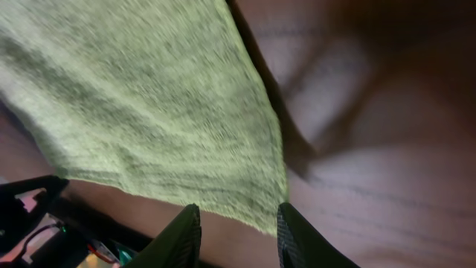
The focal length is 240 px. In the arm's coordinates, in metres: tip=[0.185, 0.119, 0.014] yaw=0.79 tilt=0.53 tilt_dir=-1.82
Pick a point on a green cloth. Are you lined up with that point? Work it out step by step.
Green cloth: at (132, 91)
Spot straight below the gripper: (261, 175)
Error right in the picture ≈ -0.071 m
Error up in the picture ≈ 0.026 m
Picture right, in the arm's axes = (cos(yaw), sin(yaw)) = (cos(0.79), sin(0.79)) = (0.704, 0.710)
Picture up, in the arm's axes = (-sin(yaw), cos(yaw)) = (-0.710, 0.704)
Move = error right · picture right + error up · picture up = -0.071 · (0.704, 0.710) + 0.026 · (-0.710, 0.704) = (-0.068, -0.032) m
New position = tip + move = (0.185, 0.119) + (-0.068, -0.032) = (0.117, 0.087) m
Distance to move = √((-0.068)² + (-0.032)²) = 0.075 m
Lined up (within 0.02 m)? 0.075 ≥ 0.02, so no
